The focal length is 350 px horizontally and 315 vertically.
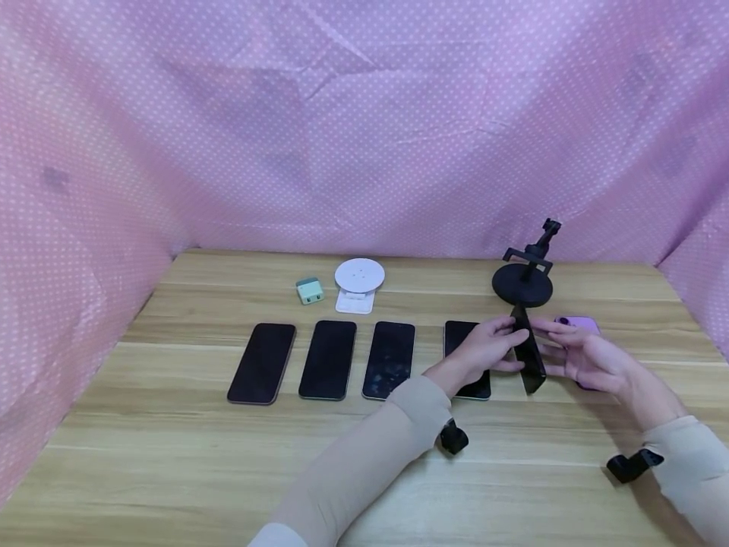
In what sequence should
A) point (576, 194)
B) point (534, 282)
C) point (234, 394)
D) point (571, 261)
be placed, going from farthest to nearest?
point (571, 261) > point (534, 282) > point (576, 194) > point (234, 394)

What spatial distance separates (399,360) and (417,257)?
26.9 centimetres

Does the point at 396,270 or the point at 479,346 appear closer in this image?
the point at 479,346

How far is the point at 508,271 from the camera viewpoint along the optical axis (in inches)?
25.82

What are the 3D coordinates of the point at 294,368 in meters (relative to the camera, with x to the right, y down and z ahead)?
(-0.107, 0.163, 0.556)

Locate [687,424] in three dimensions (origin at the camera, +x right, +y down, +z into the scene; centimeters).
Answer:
(36.0, 18.7, 36.3)

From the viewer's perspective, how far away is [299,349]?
0.578m

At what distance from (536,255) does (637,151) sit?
22.7 cm

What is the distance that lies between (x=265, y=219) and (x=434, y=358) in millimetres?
413

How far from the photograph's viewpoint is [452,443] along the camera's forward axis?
0.431m

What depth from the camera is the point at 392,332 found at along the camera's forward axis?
1.933ft

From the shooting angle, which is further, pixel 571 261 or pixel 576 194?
pixel 571 261

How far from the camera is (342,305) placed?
642 millimetres

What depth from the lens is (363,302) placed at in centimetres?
64.6

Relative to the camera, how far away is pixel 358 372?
545mm

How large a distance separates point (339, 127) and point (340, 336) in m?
0.362

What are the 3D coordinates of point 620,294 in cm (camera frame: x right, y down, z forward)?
(48.8, 4.4, 63.5)

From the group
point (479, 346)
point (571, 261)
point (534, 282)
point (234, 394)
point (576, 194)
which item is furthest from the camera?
point (571, 261)

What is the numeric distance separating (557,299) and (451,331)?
233 millimetres

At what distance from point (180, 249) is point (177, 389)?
342 millimetres

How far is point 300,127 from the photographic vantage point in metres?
0.535

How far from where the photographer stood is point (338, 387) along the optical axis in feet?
1.739

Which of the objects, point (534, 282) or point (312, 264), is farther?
point (312, 264)
